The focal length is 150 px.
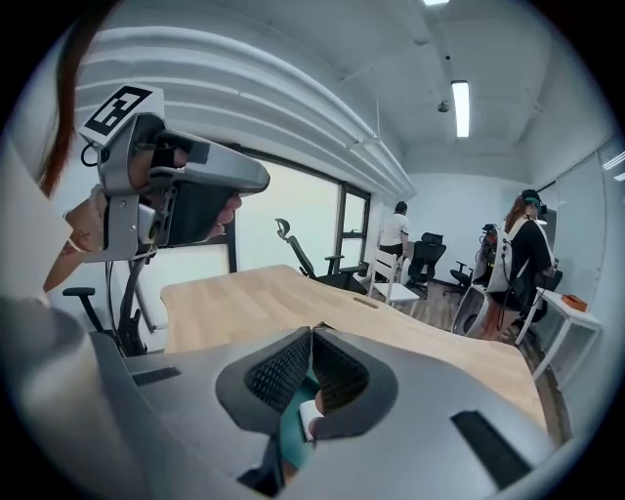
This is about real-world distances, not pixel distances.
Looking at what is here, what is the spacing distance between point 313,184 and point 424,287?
2.81 metres

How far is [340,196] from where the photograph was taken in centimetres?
225.7

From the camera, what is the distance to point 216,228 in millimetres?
158

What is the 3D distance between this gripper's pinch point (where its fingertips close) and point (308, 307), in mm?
485

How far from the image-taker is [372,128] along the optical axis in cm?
186.2

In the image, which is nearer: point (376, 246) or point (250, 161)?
point (250, 161)

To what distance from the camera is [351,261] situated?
2.92 m

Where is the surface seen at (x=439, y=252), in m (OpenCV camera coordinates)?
(1.963, -0.002, 1.847)

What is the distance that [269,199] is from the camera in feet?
5.00

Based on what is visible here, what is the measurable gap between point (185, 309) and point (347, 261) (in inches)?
104.28

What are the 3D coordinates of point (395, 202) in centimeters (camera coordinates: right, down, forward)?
(202.2, -123.8, 323.6)

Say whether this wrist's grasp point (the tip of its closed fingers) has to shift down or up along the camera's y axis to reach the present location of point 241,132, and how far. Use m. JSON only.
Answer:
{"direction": "up", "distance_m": 1.012}

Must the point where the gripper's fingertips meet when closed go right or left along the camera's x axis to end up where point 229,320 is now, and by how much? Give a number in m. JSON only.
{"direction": "left", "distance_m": 0.277}

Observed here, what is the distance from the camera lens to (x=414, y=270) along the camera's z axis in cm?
213.9

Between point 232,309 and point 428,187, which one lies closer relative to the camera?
point 232,309

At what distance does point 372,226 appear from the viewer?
2910 millimetres

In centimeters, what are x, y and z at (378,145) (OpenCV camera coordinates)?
(71.8, -117.9, 132.3)

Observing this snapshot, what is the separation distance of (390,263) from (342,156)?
1424 millimetres

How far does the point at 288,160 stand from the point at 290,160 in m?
0.03

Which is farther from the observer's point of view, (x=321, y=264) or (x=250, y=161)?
(x=321, y=264)

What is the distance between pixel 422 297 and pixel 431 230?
1.61 metres

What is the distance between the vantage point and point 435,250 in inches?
73.51

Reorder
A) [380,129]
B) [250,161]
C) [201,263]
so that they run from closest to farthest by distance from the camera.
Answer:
[250,161] → [201,263] → [380,129]

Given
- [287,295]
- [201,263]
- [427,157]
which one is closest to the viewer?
[287,295]

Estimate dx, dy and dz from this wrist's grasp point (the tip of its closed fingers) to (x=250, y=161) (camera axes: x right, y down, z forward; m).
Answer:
(-0.054, -0.141, 0.015)

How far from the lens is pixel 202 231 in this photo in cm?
14.4

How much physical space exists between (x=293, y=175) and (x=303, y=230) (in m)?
0.72
